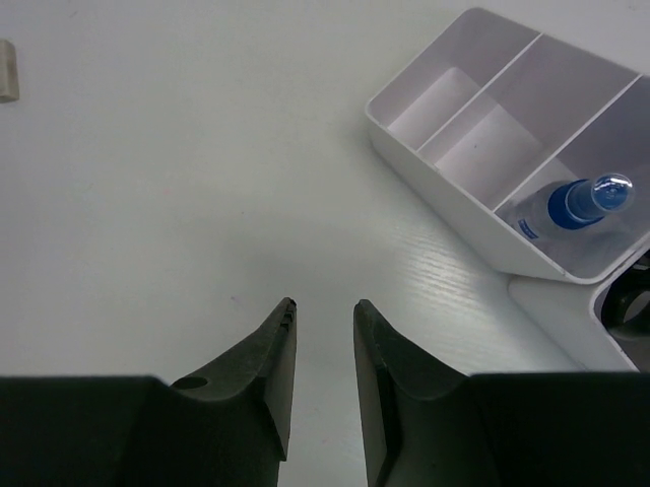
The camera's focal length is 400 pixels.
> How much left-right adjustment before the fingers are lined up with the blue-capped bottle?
Right by 11.4 centimetres.
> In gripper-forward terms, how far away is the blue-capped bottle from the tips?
About 5.6 centimetres.
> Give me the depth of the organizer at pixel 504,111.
About 29.1 centimetres.
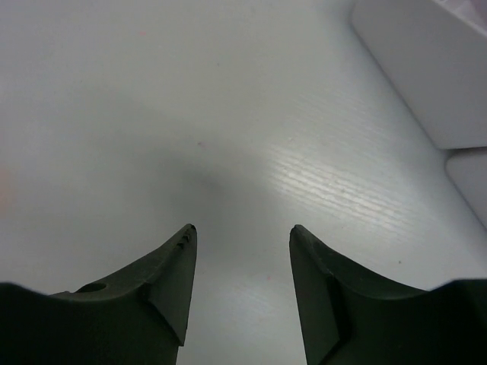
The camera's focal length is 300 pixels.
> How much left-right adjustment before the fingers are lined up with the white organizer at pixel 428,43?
Right by 11.8 centimetres.
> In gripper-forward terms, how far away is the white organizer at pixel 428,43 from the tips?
About 11.0 centimetres.
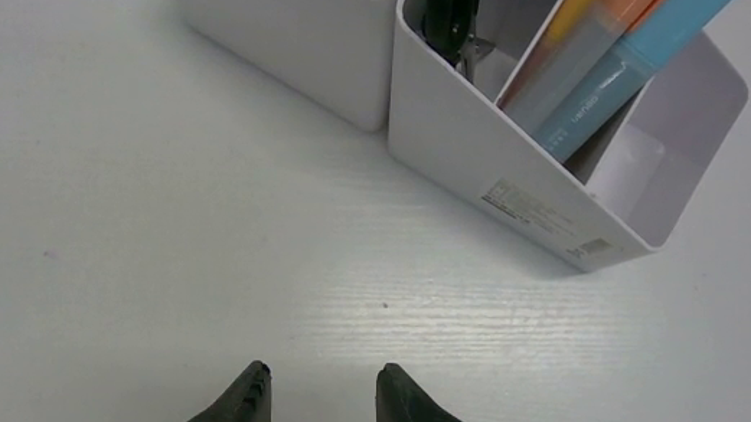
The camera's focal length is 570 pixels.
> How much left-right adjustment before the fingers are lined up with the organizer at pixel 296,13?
Left by 1.1 centimetres.
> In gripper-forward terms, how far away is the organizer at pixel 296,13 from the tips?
About 17.4 centimetres.
